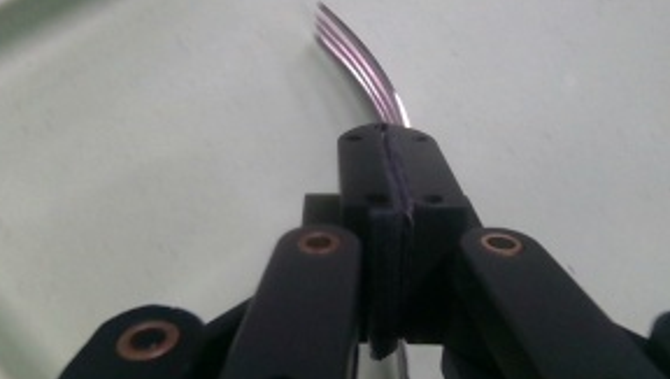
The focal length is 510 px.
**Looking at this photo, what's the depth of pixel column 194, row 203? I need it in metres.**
Approximately 0.130 m

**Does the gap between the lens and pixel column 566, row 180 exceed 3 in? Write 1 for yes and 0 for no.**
1

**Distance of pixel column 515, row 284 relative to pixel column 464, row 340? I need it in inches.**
Approximately 0.6 in

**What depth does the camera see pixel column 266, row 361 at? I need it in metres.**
Approximately 0.056 m

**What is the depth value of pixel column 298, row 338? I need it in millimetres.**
Approximately 59 mm

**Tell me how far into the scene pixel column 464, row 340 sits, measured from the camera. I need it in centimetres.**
Approximately 8.1 cm

